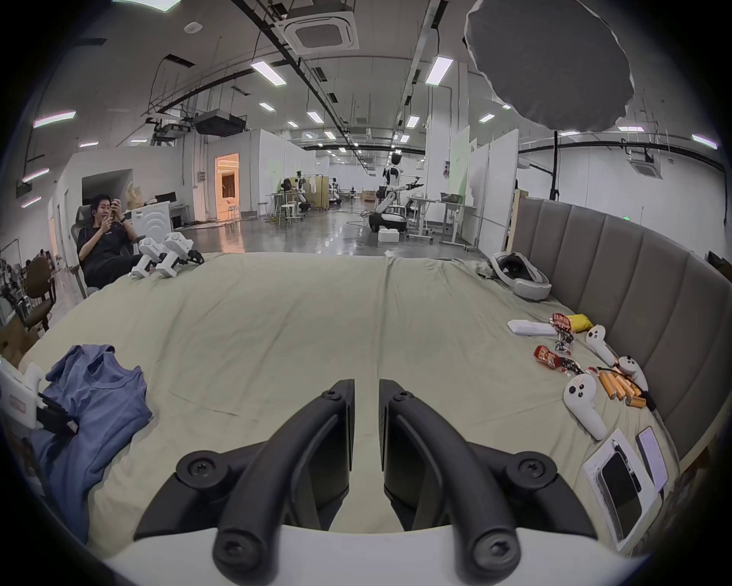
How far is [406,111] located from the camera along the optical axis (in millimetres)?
5092

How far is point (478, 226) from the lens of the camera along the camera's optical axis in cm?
311.0

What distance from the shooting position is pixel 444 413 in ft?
0.87

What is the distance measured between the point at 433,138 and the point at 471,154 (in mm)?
2032

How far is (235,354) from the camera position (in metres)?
0.34

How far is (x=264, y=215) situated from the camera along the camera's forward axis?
5.88 m

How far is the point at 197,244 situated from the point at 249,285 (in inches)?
170.75

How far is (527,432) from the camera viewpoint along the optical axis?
8.46 inches

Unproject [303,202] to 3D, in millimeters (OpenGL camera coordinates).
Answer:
(-1857, 2704, -5942)

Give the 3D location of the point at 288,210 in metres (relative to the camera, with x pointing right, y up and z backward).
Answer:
(-1.945, 2.104, -4.996)

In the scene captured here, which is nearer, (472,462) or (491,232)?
(472,462)

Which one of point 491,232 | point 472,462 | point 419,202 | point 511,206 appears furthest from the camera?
point 419,202

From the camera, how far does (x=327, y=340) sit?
40.4 centimetres

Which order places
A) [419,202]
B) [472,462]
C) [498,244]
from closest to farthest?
[472,462]
[498,244]
[419,202]

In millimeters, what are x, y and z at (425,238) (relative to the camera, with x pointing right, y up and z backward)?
(1065, 987, -3731)

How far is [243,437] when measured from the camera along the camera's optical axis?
206 mm

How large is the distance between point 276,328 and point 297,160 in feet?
24.40

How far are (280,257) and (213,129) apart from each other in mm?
7017

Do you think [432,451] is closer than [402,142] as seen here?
Yes

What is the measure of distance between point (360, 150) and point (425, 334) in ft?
23.65

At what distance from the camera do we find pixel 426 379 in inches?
12.86

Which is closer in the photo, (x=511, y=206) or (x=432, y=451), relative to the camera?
(x=432, y=451)

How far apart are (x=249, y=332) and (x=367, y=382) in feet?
0.86
